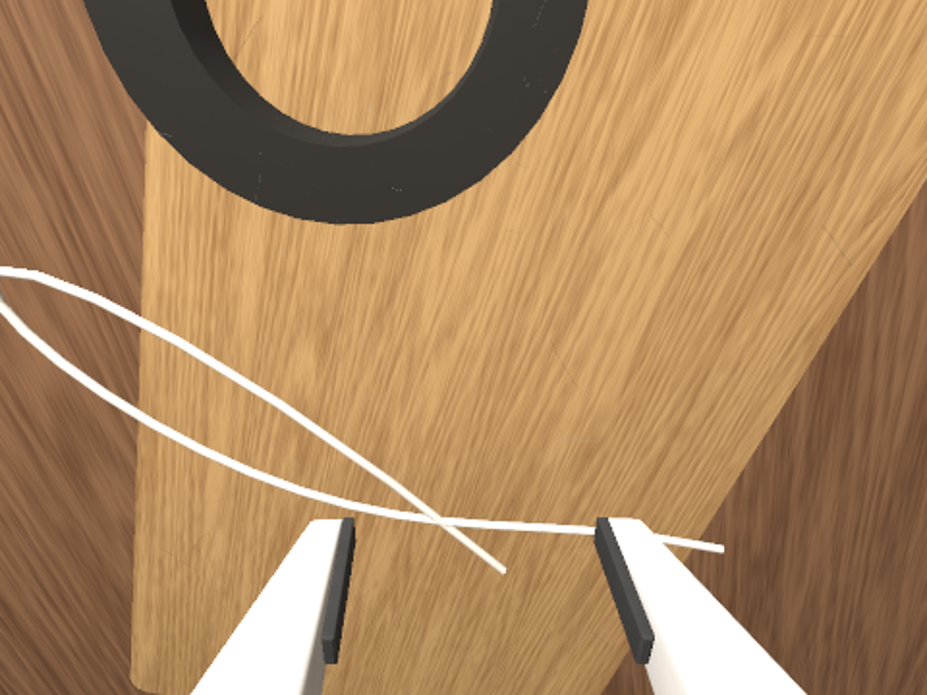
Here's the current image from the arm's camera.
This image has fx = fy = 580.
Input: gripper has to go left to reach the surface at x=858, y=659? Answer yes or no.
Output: no
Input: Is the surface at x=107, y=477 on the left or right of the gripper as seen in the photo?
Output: left
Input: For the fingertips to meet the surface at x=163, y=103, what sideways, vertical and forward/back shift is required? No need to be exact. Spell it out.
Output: left by seventy-six millimetres, then up by eighty-six millimetres, then forward by fifty-three millimetres
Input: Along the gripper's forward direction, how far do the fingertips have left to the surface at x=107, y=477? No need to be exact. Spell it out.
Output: eighty-one millimetres
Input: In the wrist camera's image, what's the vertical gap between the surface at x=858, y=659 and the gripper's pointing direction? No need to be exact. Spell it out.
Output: down by one hundred fifty millimetres
